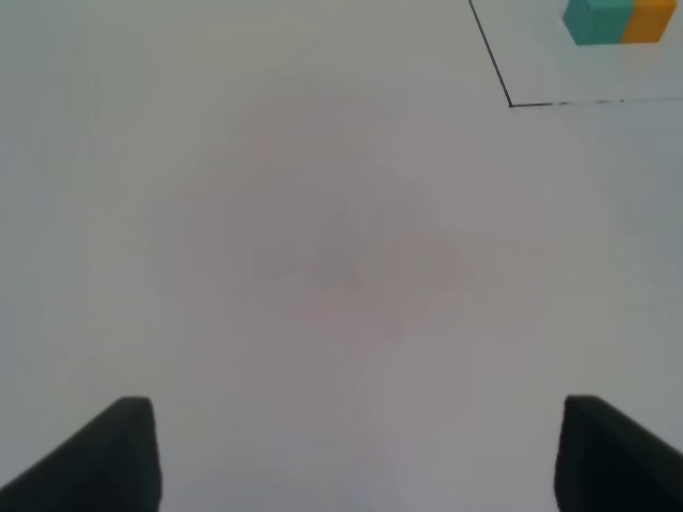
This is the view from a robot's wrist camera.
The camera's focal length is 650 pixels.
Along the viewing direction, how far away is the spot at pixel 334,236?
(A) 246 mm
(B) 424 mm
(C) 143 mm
(B)
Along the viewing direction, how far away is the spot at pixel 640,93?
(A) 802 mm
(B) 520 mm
(B)
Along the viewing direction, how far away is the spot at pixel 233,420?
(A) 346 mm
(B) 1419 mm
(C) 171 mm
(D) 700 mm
(A)
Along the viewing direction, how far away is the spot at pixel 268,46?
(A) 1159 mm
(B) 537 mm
(B)
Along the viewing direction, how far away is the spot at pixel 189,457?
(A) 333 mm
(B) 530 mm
(A)
